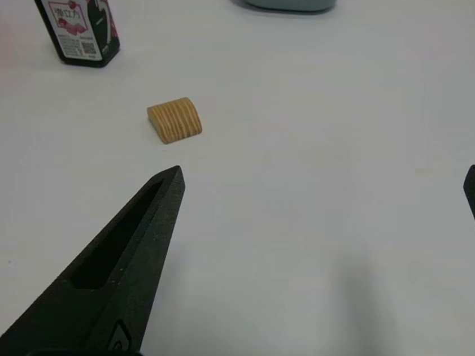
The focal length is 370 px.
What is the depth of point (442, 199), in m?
0.249
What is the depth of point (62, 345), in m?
0.060
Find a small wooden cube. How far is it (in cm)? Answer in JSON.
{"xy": [174, 119], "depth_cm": 26.4}
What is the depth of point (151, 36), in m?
0.372
